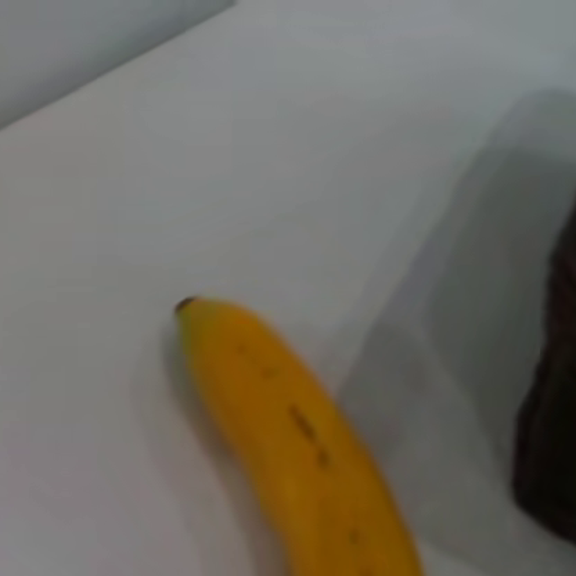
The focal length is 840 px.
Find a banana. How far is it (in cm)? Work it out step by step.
Position in the image: (310, 485)
Opposite edges: (259, 501), (370, 458)
Apparent size = √((370 − 259)² + (501 − 458)²) = 119 px
True size ≈ 3.7 cm
Depth = focal length × true size ÷ apparent size = 840 × 3.7 ÷ 119 = 26.1 cm
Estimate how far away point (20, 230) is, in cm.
36.3
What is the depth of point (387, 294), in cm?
35.5
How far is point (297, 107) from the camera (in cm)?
43.4
